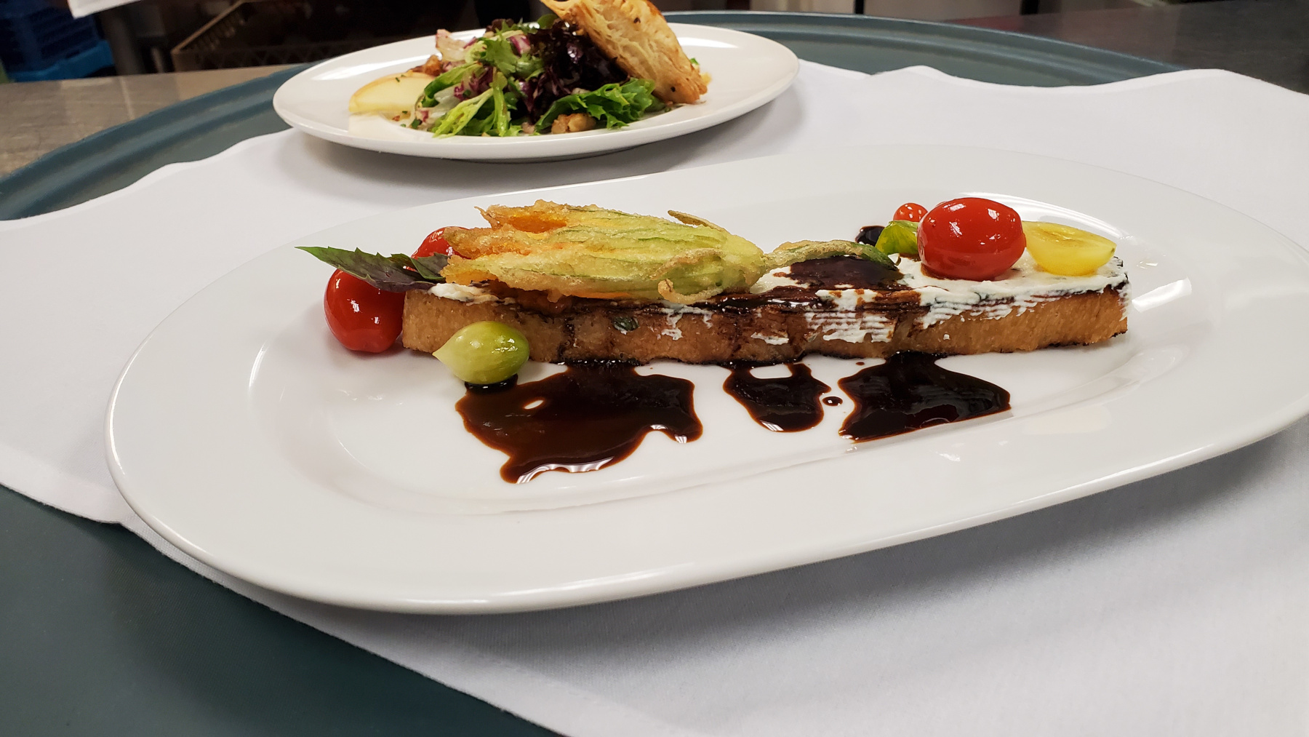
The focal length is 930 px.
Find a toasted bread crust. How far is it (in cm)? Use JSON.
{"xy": [763, 329], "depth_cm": 23.4}
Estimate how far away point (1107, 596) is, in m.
0.170
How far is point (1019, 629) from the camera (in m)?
0.166
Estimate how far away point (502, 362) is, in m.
0.228
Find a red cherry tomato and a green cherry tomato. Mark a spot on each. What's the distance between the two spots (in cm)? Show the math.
Red cherry tomato: pixel (970, 238), depth ~ 22.6 cm
Green cherry tomato: pixel (484, 352), depth ~ 22.5 cm
Offset across the image ~ 12.0 cm
Depth offset = 22.6 - 22.5 = 0.1 cm
Total distance = sqrt(offset across the image**2 + depth offset**2) = sqrt(12.0**2 + 0.1**2) = 12.0 cm
